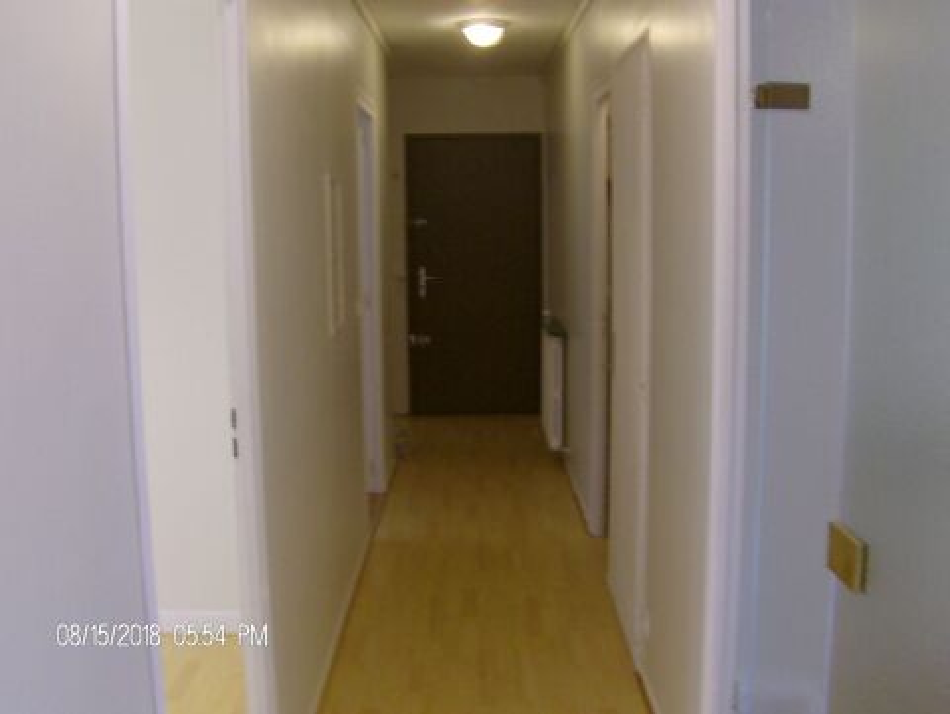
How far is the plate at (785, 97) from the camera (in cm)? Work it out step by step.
Opposite edges: (754, 95), (811, 96)
Actual size: about 12.0 cm
Apparent size = sqrt((811 - 754)^2 + (96 - 95)^2) = 57 px
Focal length: about 990 px
Depth = focal length * actual size / apparent size = 990 * 12.0 / 57 = 208.4 cm
